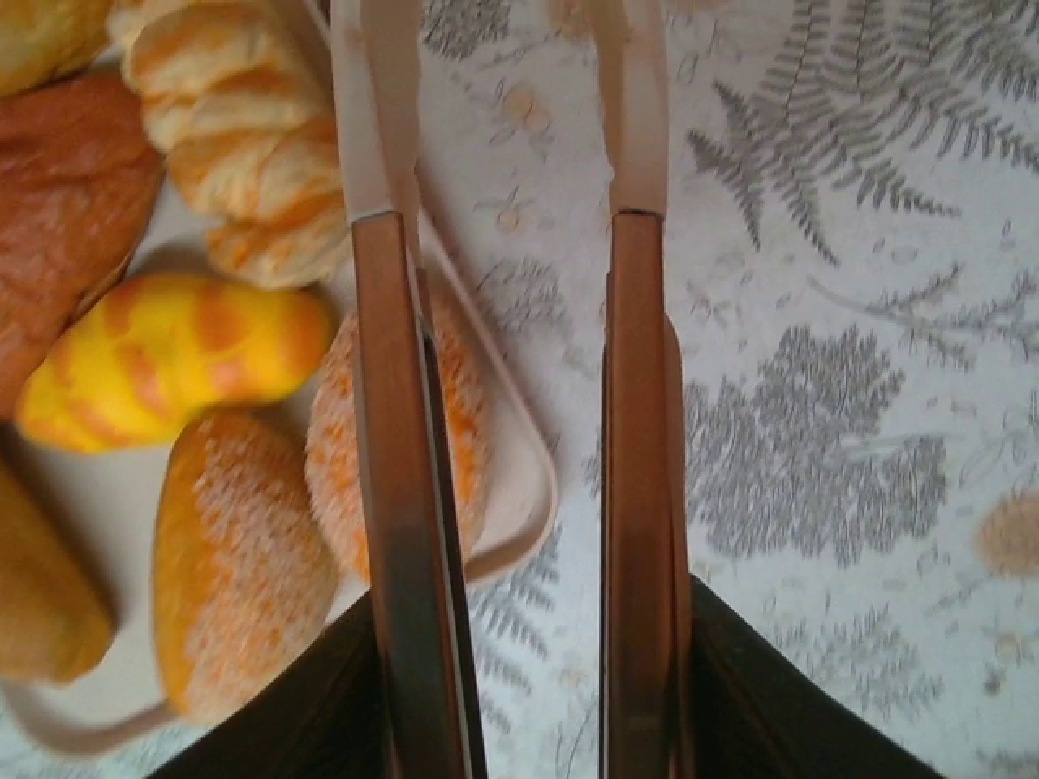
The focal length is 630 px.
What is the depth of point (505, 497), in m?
0.248
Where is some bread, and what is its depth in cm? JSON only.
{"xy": [244, 575], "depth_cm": 20.4}
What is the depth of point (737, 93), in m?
0.223
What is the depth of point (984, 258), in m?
0.218
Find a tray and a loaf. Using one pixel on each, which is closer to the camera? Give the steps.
Tray: pixel (103, 495), depth ≈ 26.9 cm
Loaf: pixel (174, 344), depth ≈ 22.0 cm
Compare the depths: 22.0 < 26.9
Closer to the camera: loaf
